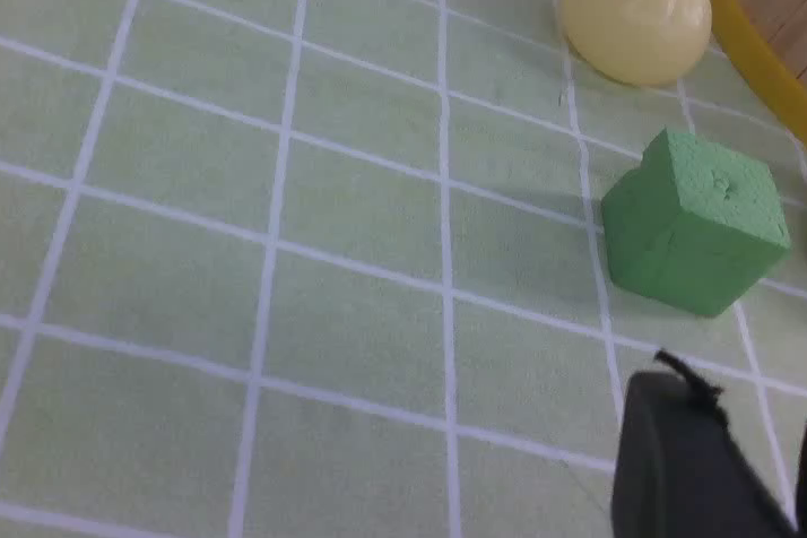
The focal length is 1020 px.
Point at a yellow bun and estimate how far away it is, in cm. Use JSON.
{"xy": [635, 10], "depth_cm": 33.8}
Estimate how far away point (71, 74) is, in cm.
25.8
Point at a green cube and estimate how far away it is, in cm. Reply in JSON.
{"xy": [695, 231], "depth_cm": 27.1}
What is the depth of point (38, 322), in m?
0.210
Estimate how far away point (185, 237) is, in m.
0.239
